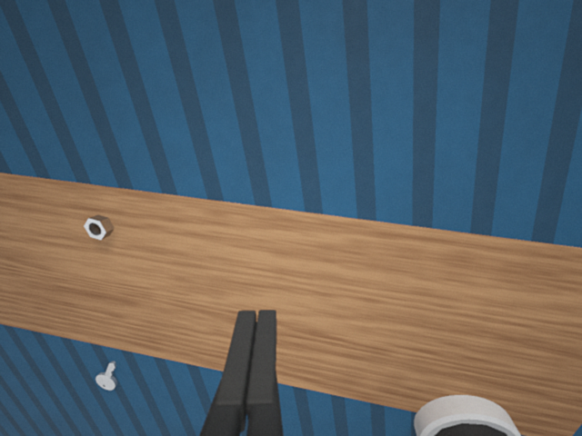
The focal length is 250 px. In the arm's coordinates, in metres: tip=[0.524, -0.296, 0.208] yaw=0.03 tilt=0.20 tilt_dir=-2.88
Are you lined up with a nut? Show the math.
Nut: at (95, 228)
Spot straight below the gripper: (299, 213)
Offset right in the picture ≈ -0.193 m
Offset up in the picture ≈ -0.023 m
Picture right, in the arm's axes = (cos(yaw), sin(yaw)) = (cos(0.03), sin(0.03)) = (1.000, 0.030)
Picture up, in the arm's axes = (-sin(yaw), cos(yaw)) = (-0.030, 1.000)
Move = offset right × picture right + offset up × picture up = -0.193 × (1.000, 0.030) + (-0.023) × (-0.030, 1.000) = (-0.192, -0.029) m
Target = tip + move = (0.524, -0.296) + (-0.192, -0.029) = (0.332, -0.325) m
Length of the move = √((-0.192)² + (-0.029)²) = 0.194 m
Lined up (within 0.02 m)? 0.194 ≥ 0.02, so no
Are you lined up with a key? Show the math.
Key: at (107, 377)
Spot straight below the gripper: (299, 213)
Offset right in the picture ≈ -0.242 m
Offset up in the picture ≈ -0.232 m
Picture right, in the arm's axes = (cos(yaw), sin(yaw)) = (cos(0.03), sin(0.03)) = (1.000, 0.030)
Picture up, in the arm's axes = (-sin(yaw), cos(yaw)) = (-0.030, 1.000)
Move = offset right × picture right + offset up × picture up = -0.242 × (1.000, 0.030) + (-0.232) × (-0.030, 1.000) = (-0.235, -0.239) m
Target = tip + move = (0.524, -0.296) + (-0.235, -0.239) = (0.289, -0.535) m
Length of the move = √((-0.235)² + (-0.239)²) = 0.335 m
Lined up (within 0.02 m)? 0.335 ≥ 0.02, so no
